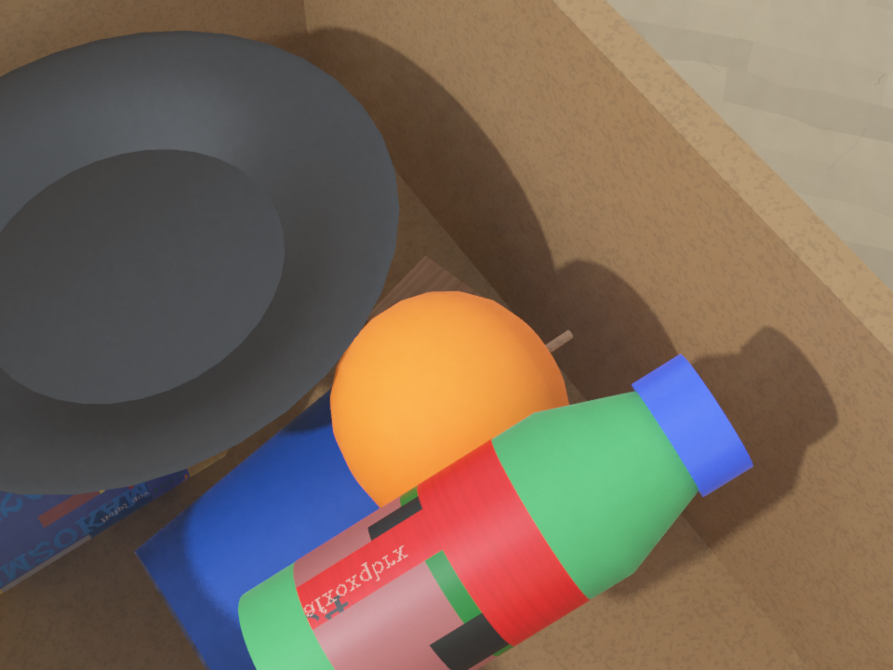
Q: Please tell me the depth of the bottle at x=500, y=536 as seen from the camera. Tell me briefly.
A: 293 millimeters from the camera.
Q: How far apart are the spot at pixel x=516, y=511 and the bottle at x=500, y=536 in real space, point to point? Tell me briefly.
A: About 6 millimeters, straight-line.
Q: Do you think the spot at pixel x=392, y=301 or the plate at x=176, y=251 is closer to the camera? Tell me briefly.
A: The plate at x=176, y=251.
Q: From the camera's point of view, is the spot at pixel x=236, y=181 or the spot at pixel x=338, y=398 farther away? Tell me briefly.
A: I think the spot at pixel x=236, y=181.
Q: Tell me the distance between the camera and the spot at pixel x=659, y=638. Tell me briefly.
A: Estimated at 447 millimeters.
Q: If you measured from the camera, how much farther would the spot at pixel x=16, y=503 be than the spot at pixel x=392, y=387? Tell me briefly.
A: 80 millimeters farther.
